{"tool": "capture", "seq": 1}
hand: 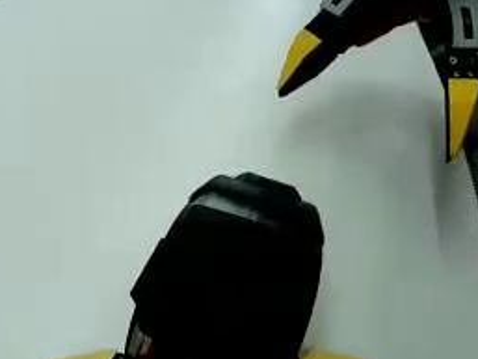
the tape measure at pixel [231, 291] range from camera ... 91 millimeters
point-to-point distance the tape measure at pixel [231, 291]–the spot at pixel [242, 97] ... 237 millimeters
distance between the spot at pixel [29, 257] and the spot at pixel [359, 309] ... 166 millimeters
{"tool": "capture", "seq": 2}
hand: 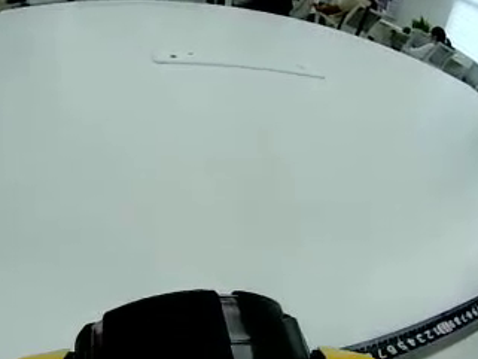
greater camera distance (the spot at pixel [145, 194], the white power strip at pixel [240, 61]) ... the white power strip at pixel [240, 61]
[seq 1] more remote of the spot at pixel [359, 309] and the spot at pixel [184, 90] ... the spot at pixel [184, 90]
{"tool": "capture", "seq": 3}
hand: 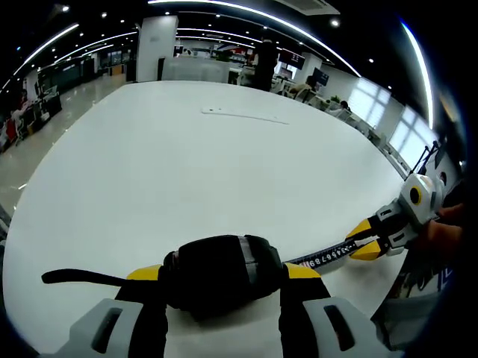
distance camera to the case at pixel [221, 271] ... 69 millimeters
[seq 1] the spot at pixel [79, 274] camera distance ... 173 millimeters
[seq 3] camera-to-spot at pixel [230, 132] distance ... 353 millimeters
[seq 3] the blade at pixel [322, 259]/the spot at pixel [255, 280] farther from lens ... the blade at pixel [322, 259]
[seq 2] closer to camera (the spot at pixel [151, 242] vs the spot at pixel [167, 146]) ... the spot at pixel [151, 242]
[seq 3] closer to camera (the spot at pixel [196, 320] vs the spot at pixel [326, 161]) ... the spot at pixel [196, 320]
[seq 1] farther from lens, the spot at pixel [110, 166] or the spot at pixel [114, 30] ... the spot at pixel [114, 30]
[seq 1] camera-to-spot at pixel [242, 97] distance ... 310 millimeters
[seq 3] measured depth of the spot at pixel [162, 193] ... 197 millimeters
